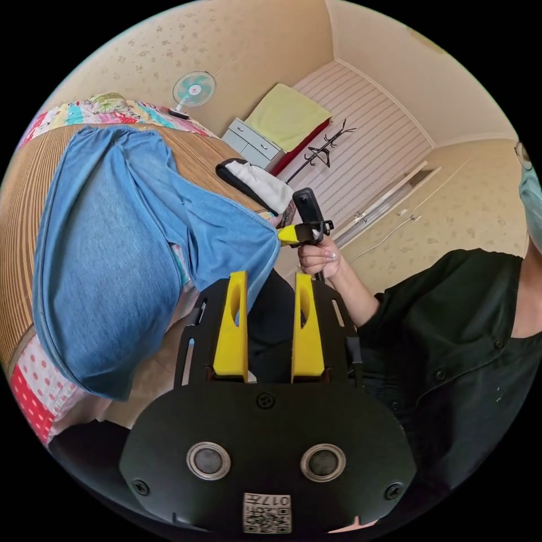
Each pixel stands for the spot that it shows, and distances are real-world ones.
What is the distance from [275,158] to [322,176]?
86.6 centimetres

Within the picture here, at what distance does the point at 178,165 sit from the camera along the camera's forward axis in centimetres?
45.3

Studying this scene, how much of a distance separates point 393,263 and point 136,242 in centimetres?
140.9

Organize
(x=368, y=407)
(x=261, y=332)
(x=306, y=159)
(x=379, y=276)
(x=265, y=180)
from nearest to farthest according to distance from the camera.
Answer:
(x=368, y=407) < (x=261, y=332) < (x=265, y=180) < (x=379, y=276) < (x=306, y=159)

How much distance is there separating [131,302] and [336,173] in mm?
2962

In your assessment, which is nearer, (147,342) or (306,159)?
(147,342)

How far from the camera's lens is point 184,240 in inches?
10.89

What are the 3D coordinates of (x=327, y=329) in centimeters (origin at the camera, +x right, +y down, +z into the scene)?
(2.9, 2.7, 7.9)

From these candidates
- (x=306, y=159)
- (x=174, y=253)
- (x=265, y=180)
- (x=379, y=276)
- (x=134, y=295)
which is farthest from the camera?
(x=306, y=159)

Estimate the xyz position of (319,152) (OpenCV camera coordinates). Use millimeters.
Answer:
(742, -2008, 2026)

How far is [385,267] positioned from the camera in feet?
3.509

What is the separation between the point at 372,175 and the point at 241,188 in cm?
259.0

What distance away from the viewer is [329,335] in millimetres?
76

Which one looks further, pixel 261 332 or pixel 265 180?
pixel 265 180

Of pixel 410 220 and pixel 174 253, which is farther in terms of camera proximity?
pixel 410 220

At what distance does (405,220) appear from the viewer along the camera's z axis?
3.828 ft

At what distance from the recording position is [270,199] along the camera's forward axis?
29.01 inches

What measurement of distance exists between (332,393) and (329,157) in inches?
117.63

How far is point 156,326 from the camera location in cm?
26.3

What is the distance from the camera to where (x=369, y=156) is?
1867 mm

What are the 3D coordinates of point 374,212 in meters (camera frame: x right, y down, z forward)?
(1.338, -0.869, 1.761)

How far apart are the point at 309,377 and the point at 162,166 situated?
0.647 meters

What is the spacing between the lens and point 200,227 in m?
0.297
